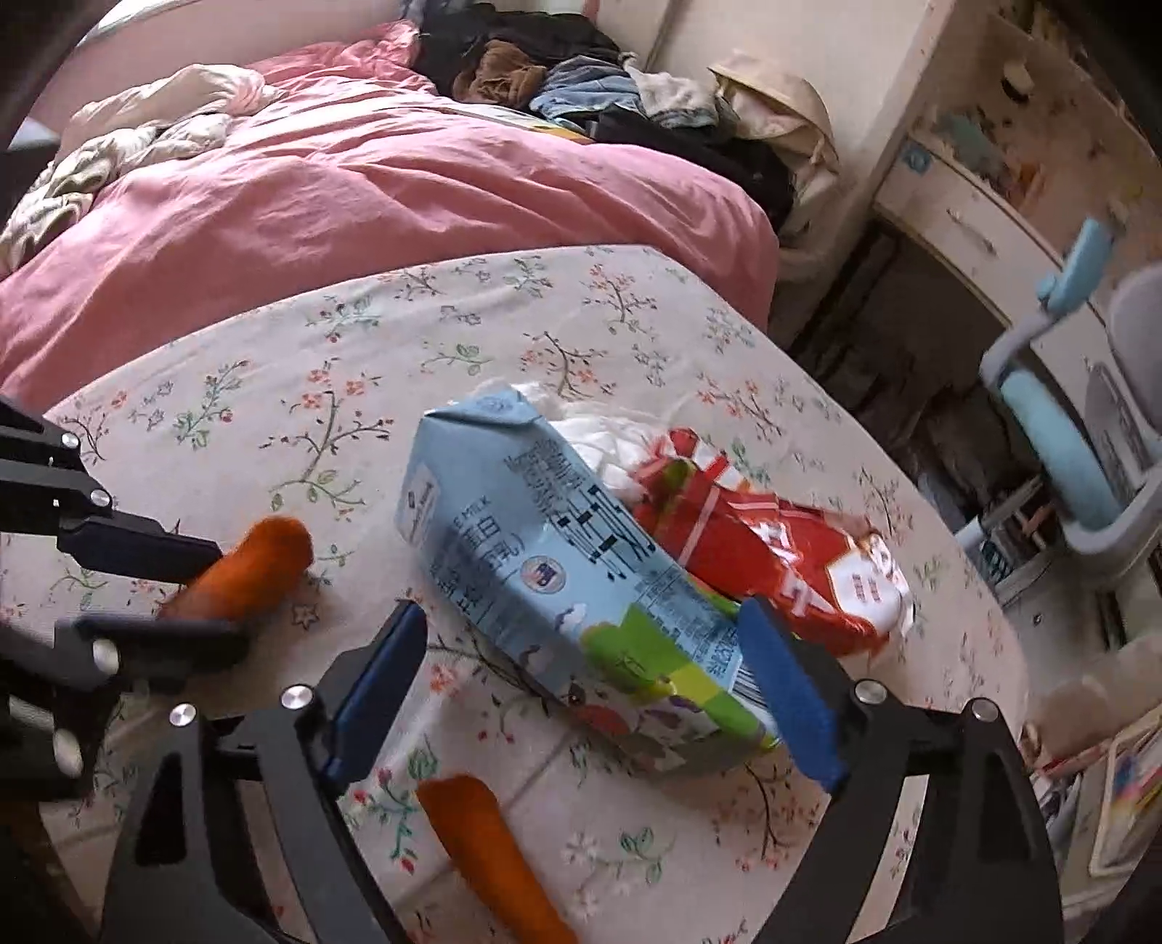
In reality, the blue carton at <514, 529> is 5.0 cm wide.
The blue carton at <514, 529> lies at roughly 10.8 cm from the camera.
